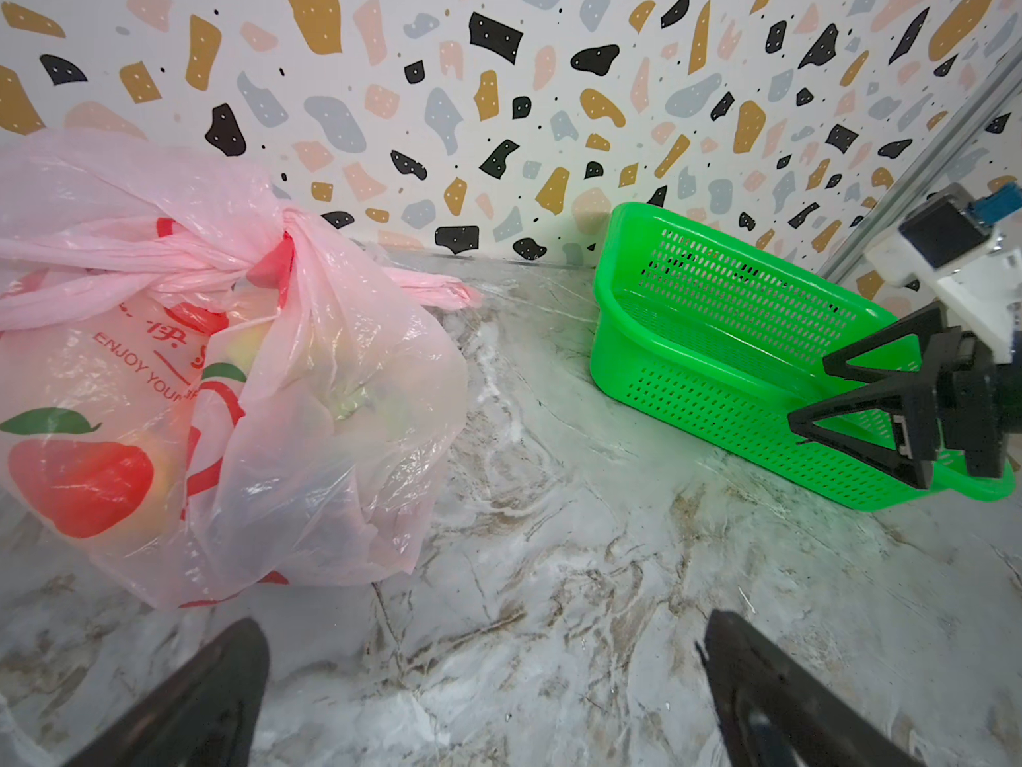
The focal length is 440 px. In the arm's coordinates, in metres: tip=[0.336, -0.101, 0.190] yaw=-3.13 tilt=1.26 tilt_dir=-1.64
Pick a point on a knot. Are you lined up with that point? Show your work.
Knot: at (266, 265)
Spot straight below the gripper: below the image
Offset right in the image ≈ -0.110 m
Offset up in the image ≈ 0.192 m
Image right, in the arm's axes = (cos(yaw), sin(yaw)) = (cos(-3.13), sin(-3.13)) = (-1.000, -0.012)
Image up, in the arm's axes = (-sin(yaw), cos(yaw)) = (0.012, -1.000)
Move = offset right * image right + offset up * image up = -0.110 * (-1.000, -0.012) + 0.192 * (0.012, -1.000) = (0.112, -0.191) m
Goal = tip + move = (0.336, -0.101) + (0.112, -0.191) = (0.448, -0.292) m
Distance to move = sqrt(0.112^2 + (-0.191)^2) = 0.221 m
Lined up (within 0.02 m)? 0.221 >= 0.02, so no
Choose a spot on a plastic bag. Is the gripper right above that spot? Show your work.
Plastic bag: at (136, 399)
Spot straight below the gripper: below the image
Offset right in the image ≈ -0.154 m
Offset up in the image ≈ 0.127 m
Image right, in the arm's axes = (cos(yaw), sin(yaw)) = (cos(-3.13), sin(-3.13)) = (-1.000, -0.012)
Image up, in the arm's axes = (-sin(yaw), cos(yaw)) = (0.012, -1.000)
Move = offset right * image right + offset up * image up = -0.154 * (-1.000, -0.012) + 0.127 * (0.012, -1.000) = (0.156, -0.125) m
Goal = tip + move = (0.336, -0.101) + (0.156, -0.125) = (0.492, -0.226) m
Distance to move = sqrt(0.156^2 + (-0.125)^2) = 0.200 m
Lined up (within 0.02 m)? 0.200 >= 0.02, so no
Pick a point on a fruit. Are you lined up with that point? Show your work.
Fruit: at (342, 402)
Spot straight below the gripper: below the image
Offset right in the image ≈ -0.056 m
Offset up in the image ≈ 0.144 m
Image right, in the arm's axes = (cos(yaw), sin(yaw)) = (cos(-3.13), sin(-3.13)) = (-1.000, -0.012)
Image up, in the arm's axes = (-sin(yaw), cos(yaw)) = (0.012, -1.000)
Move = offset right * image right + offset up * image up = -0.056 * (-1.000, -0.012) + 0.144 * (0.012, -1.000) = (0.058, -0.143) m
Goal = tip + move = (0.336, -0.101) + (0.058, -0.143) = (0.394, -0.244) m
Distance to move = sqrt(0.058^2 + (-0.143)^2) = 0.154 m
Lined up (within 0.02 m)? 0.154 >= 0.02, so no
